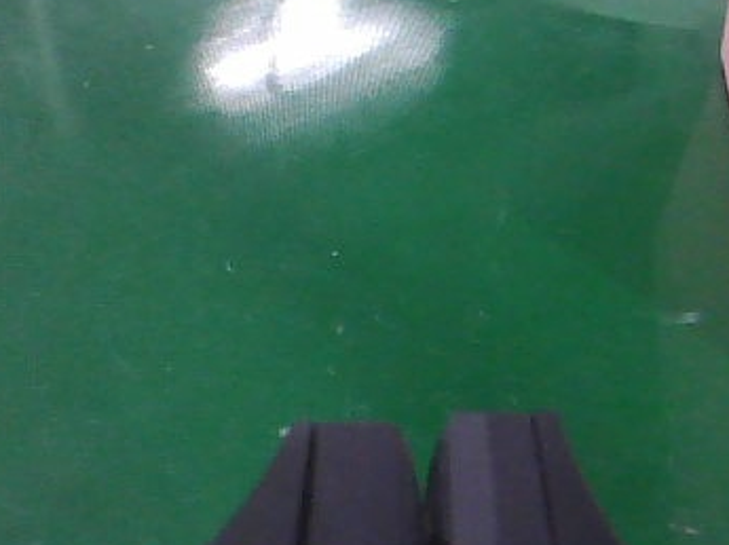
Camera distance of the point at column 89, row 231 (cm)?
36 centimeters from the camera.
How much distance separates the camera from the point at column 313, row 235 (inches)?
That's 14 inches.
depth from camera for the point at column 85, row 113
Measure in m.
Approximately 0.42 meters.
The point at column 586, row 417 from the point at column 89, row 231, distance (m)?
Straight line: 0.18 meters.
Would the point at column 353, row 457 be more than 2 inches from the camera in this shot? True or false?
true
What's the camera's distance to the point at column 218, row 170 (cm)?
Roughly 39 centimeters.
